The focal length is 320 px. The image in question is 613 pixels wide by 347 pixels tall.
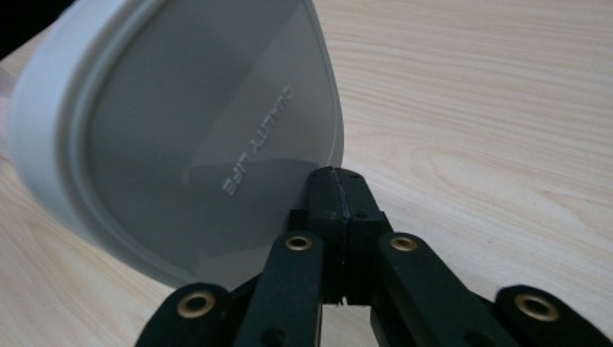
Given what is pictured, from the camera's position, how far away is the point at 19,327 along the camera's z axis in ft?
0.720

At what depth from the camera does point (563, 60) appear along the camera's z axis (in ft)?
0.823

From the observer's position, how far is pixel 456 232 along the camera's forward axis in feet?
0.642

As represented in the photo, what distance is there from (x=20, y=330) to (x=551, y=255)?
34.6 centimetres

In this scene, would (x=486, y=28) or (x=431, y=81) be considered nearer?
(x=431, y=81)

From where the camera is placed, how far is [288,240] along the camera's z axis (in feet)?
0.240

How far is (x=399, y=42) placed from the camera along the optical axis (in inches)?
11.84

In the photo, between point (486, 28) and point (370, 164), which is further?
point (486, 28)

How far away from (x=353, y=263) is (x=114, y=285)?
0.213 meters

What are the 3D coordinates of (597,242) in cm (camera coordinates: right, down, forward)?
(16.5, 3.9, 17.7)

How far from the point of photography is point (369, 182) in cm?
22.6

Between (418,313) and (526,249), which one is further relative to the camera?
(526,249)

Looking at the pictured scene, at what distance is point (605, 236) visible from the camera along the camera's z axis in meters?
0.178

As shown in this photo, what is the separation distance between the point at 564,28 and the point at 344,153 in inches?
8.79

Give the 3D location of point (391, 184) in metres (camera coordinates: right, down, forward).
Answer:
(0.060, 0.008, 0.222)

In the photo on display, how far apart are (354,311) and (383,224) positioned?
0.406ft

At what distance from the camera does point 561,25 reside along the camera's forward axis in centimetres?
27.2

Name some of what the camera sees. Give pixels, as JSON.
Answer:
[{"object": "lid", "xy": [195, 122]}]
